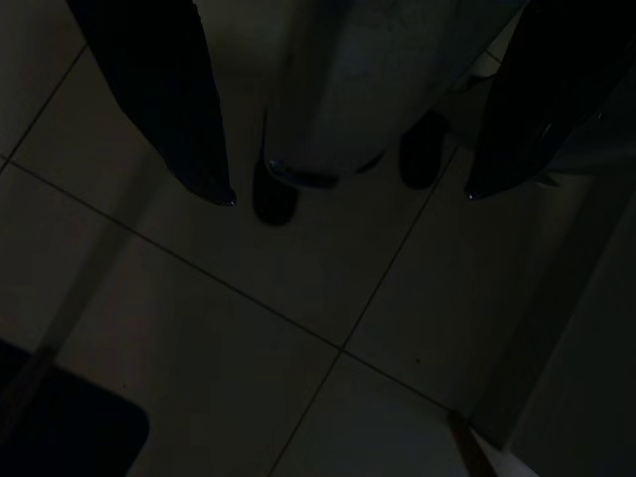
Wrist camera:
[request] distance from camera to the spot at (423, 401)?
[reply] 689 mm.
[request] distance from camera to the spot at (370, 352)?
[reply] 674 mm.
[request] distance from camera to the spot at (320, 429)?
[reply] 664 mm.
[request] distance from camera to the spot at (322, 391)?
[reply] 664 mm.
